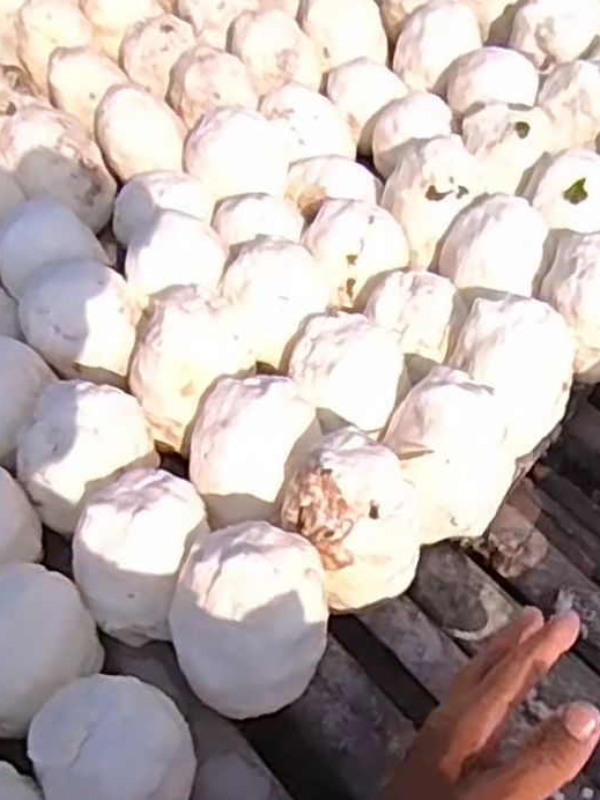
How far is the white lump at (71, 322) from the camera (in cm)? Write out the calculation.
Endpoints: (86, 259), (86, 380)
True size ~ 8.4 cm
Apparent size = 380 - 259 = 121 px
Focal length ~ 860 px
Depth = focal length * true size / apparent size = 860 * 8.4 / 121 = 59.7 cm
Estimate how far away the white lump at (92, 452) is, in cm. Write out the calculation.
Endpoints: (24, 488), (135, 398)
True size ~ 8.9 cm
Apparent size = sqrt((135 - 24)**2 + (488 - 398)**2) = 143 px
Depth = focal length * true size / apparent size = 860 * 8.9 / 143 = 53.5 cm
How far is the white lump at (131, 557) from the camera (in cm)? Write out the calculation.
Endpoints: (138, 467), (137, 646)
True size ~ 10.6 cm
Apparent size = sqrt((138 - 137)**2 + (646 - 467)**2) = 179 px
Depth = focal length * true size / apparent size = 860 * 10.6 / 179 = 50.9 cm
